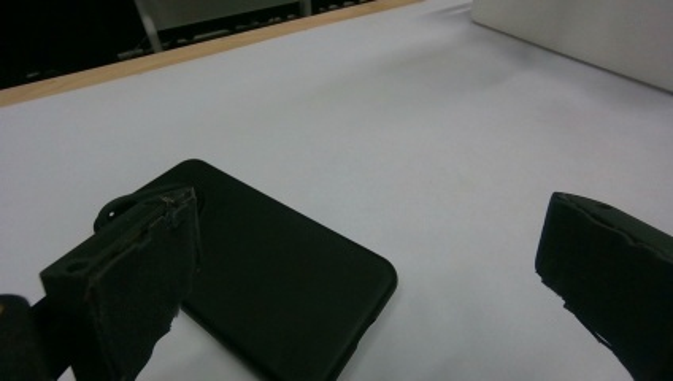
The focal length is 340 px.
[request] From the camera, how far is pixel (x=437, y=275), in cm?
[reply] 17.7 centimeters.
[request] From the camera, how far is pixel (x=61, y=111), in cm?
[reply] 29.1 centimeters.
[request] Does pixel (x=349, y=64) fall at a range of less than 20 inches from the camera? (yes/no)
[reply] Yes.
